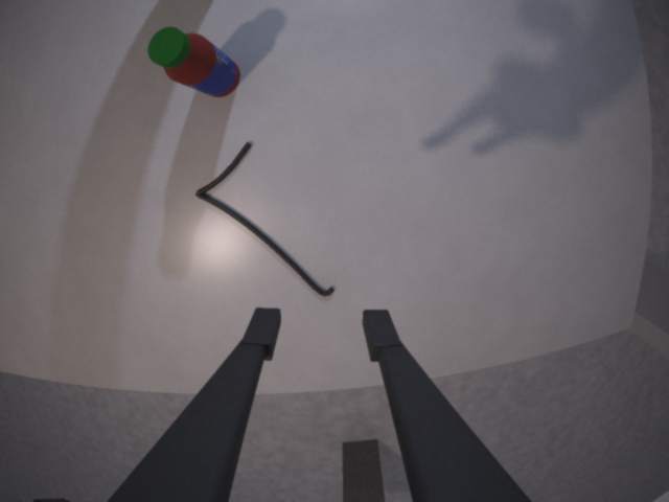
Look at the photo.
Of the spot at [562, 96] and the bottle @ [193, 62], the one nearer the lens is the bottle @ [193, 62].
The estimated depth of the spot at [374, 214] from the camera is 0.351 m.
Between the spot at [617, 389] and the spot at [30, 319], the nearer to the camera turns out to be the spot at [30, 319].
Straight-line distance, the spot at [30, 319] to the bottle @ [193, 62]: 0.516 m.
